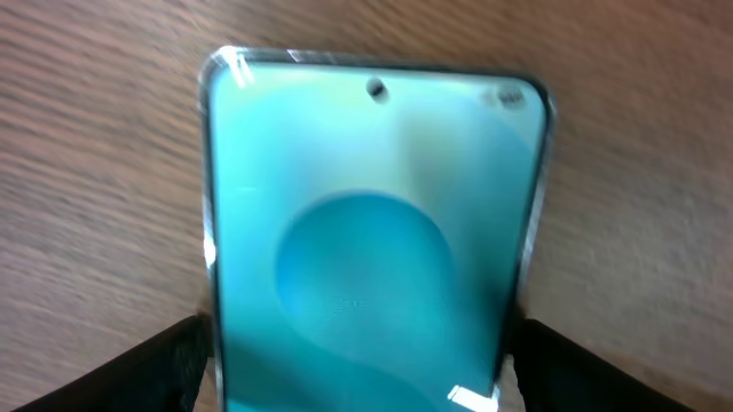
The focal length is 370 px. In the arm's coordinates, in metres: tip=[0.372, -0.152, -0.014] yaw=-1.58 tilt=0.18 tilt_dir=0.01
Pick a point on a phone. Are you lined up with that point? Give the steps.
Phone: at (375, 156)
Where the gripper would land: (363, 338)
Gap right in the picture ≈ 0.003 m
Gap up in the picture ≈ 0.047 m
Picture right, in the arm's axes = (cos(yaw), sin(yaw)) = (cos(-1.58), sin(-1.58)) = (-0.009, -1.000)
Picture up, in the arm's axes = (-sin(yaw), cos(yaw)) = (1.000, -0.009)
Move = gap right × picture right + gap up × picture up = 0.003 × (-0.009, -1.000) + 0.047 × (1.000, -0.009) = (0.047, -0.003) m
New position = tip + move = (0.372, -0.152) + (0.047, -0.003) = (0.419, -0.155) m
Length of the move = √(0.047² + (-0.003)²) = 0.047 m
Lined up (within 0.02 m)? 0.047 ≥ 0.02, so no
